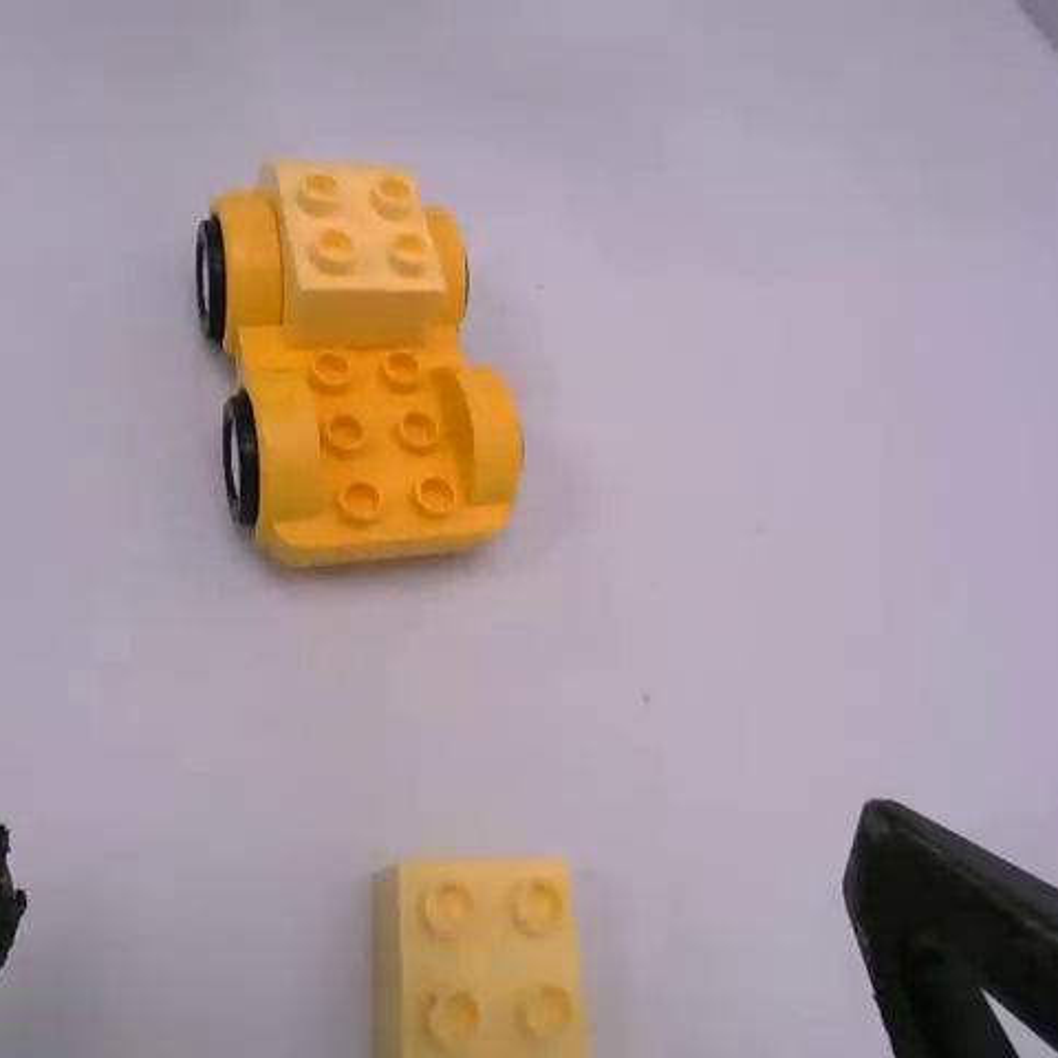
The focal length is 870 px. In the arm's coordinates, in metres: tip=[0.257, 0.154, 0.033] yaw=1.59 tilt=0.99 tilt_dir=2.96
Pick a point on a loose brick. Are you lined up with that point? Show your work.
Loose brick: at (481, 962)
Going straight down, the gripper lands at: (313, 921)
Gap right in the image ≈ 0.025 m
Gap up in the image ≈ -0.007 m
Image right, in the arm's axes = (cos(yaw), sin(yaw)) = (cos(1.59), sin(1.59)) = (-0.019, 1.000)
Image up, in the arm's axes = (-sin(yaw), cos(yaw)) = (-1.000, -0.019)
Move = gap right × image right + gap up × image up = 0.025 × (-0.019, 1.000) + (-0.007) × (-1.000, -0.019) = (0.007, 0.025) m
New position = tip + move = (0.257, 0.154) + (0.007, 0.025) = (0.264, 0.179) m
Length of the move = √(0.007² + 0.025²) = 0.026 m
Lined up (within 0.02 m)? 0.026 ≥ 0.02, so no
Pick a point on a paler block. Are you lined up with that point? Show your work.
Paler block: at (366, 298)
Going straight down, the gripper lands at: (313, 921)
Gap right in the image ≈ -0.003 m
Gap up in the image ≈ 0.113 m
Image right, in the arm's axes = (cos(yaw), sin(yaw)) = (cos(1.59), sin(1.59)) = (-0.019, 1.000)
Image up, in the arm's axes = (-sin(yaw), cos(yaw)) = (-1.000, -0.019)
Move = gap right × image right + gap up × image up = -0.003 × (-0.019, 1.000) + 0.113 × (-1.000, -0.019) = (-0.113, -0.005) m
New position = tip + move = (0.257, 0.154) + (-0.113, -0.005) = (0.144, 0.149) m
Length of the move = √((-0.113)² + (-0.005)²) = 0.113 m
Lined up (within 0.02 m)? 0.113 ≥ 0.02, so no
